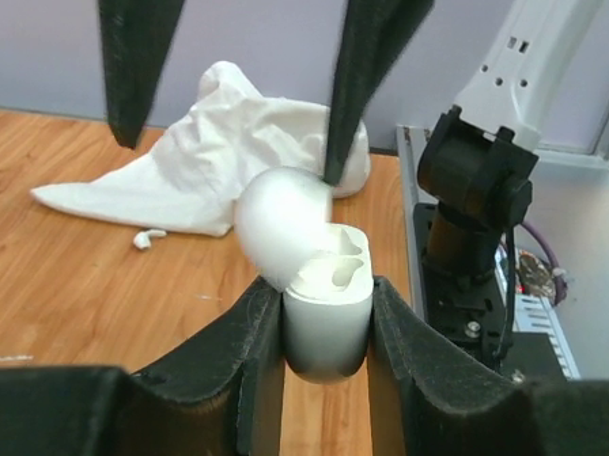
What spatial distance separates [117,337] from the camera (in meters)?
0.411

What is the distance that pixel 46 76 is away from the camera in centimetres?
77.3

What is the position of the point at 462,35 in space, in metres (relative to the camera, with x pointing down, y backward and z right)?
(-0.254, -0.684, 0.209)

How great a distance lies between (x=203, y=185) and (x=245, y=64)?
0.255 meters

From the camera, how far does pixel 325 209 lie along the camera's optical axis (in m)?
0.125

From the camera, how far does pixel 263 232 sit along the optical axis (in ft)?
0.382

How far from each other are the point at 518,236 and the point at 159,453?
568 millimetres

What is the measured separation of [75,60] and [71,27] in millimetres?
46

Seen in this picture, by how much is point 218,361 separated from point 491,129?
35.7 centimetres

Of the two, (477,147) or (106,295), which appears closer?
(477,147)

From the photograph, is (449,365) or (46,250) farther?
(46,250)

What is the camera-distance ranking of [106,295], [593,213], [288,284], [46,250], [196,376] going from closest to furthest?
[196,376], [288,284], [106,295], [46,250], [593,213]

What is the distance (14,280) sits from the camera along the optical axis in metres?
0.452

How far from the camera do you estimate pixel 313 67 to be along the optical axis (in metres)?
0.725

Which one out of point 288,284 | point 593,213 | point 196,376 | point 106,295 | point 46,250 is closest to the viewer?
point 196,376

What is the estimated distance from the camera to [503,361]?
0.410 m

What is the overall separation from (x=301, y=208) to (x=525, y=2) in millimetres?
343

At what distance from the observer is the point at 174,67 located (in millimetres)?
743

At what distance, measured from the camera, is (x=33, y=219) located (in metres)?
0.522

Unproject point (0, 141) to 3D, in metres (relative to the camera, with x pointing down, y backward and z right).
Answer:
(-0.102, -0.639, -0.359)

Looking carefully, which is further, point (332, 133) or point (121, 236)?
point (121, 236)

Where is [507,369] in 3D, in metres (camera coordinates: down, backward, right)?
(0.110, -0.404, 0.157)

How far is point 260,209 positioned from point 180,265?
0.379 meters
